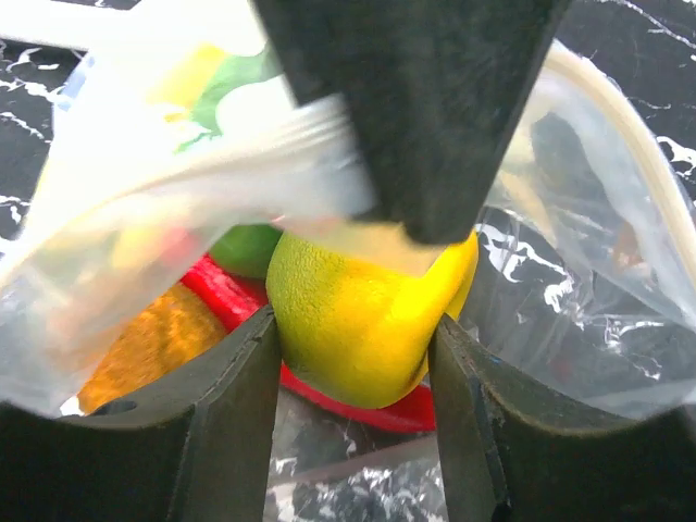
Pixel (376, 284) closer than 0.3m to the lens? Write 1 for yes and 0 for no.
1
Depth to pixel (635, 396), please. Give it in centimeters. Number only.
18.9
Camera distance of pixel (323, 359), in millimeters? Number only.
124
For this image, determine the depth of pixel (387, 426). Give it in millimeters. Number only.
179
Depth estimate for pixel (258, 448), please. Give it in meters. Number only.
0.105
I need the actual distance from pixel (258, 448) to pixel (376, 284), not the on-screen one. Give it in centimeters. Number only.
4.7
